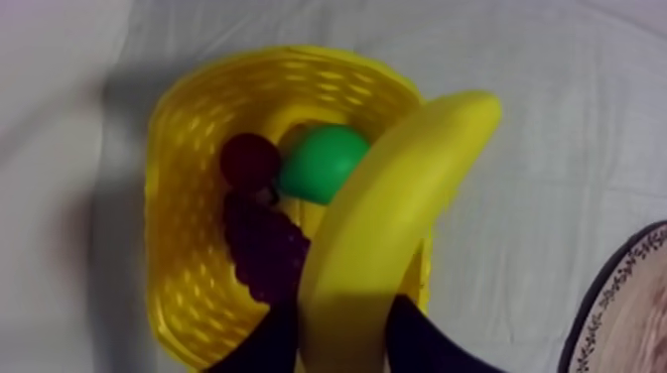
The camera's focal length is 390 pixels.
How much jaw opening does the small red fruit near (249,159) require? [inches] approx. 2.0 inches
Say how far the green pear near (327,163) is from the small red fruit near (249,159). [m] approx. 0.063 meters
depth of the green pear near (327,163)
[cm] approx. 28.8 centimeters
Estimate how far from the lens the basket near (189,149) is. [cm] approx. 28.0 centimeters
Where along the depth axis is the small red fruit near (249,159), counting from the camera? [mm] approx. 300 millimeters
